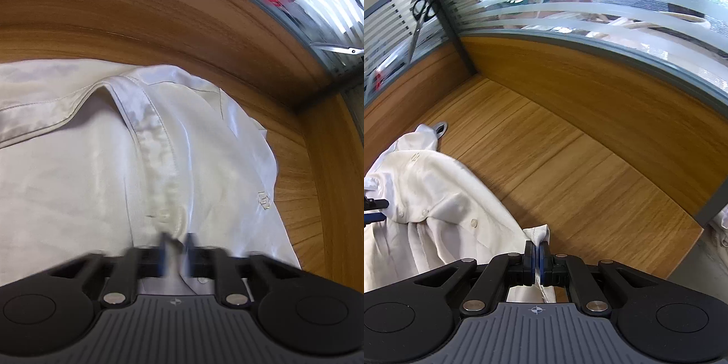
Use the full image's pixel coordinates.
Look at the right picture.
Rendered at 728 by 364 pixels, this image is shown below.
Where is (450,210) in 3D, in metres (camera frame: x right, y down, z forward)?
(-0.125, 0.037, 0.254)

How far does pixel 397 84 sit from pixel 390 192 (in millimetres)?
263

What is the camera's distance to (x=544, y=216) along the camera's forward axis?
23.9cm

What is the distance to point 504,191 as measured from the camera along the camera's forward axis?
0.27 m

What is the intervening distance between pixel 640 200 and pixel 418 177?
12.92 inches

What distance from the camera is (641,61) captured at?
12.9 centimetres

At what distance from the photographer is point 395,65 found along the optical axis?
0.34 metres

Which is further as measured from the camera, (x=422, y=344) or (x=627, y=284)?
(x=627, y=284)

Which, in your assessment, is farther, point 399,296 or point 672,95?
point 672,95

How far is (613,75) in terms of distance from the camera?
0.551ft

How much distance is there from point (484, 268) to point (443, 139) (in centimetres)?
36.3

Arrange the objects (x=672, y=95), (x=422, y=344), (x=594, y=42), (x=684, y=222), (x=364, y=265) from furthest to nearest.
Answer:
(x=364, y=265), (x=684, y=222), (x=594, y=42), (x=672, y=95), (x=422, y=344)

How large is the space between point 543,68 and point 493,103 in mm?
172

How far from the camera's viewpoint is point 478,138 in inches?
13.58

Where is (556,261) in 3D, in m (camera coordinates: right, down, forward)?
(0.006, 0.038, 0.096)

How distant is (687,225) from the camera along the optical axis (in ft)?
0.62

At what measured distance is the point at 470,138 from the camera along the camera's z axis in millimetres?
350
